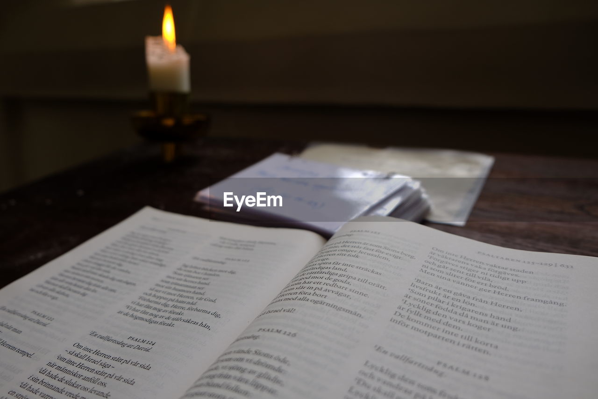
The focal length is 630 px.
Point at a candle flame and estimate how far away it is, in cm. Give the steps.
Pixel: (168, 29)
Endpoints: (167, 4), (171, 52)
Span in pixels = sqrt((171 - 167)^2 + (52 - 4)^2) = 48 px
Physical span ≈ 3.7 cm
Distance = focal length * physical span / span in pixels = 630 * 3.7 / 48 = 48.6 cm
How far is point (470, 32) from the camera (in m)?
0.67
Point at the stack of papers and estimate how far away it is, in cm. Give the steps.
Pixel: (313, 194)
Endpoints: (198, 192), (426, 198)
Span in pixels = sqrt((426 - 198)^2 + (198 - 192)^2) = 228 px
Physical span ≈ 14.5 cm
Distance = focal length * physical span / span in pixels = 630 * 14.5 / 228 = 40.1 cm
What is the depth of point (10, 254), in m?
0.37
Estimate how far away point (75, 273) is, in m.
0.34
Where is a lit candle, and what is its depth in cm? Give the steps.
Pixel: (167, 60)
Endpoints: (166, 6), (171, 91)
Span in pixels = sqrt((171 - 166)^2 + (91 - 6)^2) = 85 px
Physical span ≈ 6.6 cm
Distance = focal length * physical span / span in pixels = 630 * 6.6 / 85 = 48.9 cm
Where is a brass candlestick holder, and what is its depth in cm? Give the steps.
Pixel: (170, 123)
Endpoints: (134, 113), (205, 132)
Span in pixels = sqrt((205 - 134)^2 + (132 - 113)^2) = 73 px
Physical span ≈ 5.8 cm
Distance = focal length * physical span / span in pixels = 630 * 5.8 / 73 = 50.1 cm
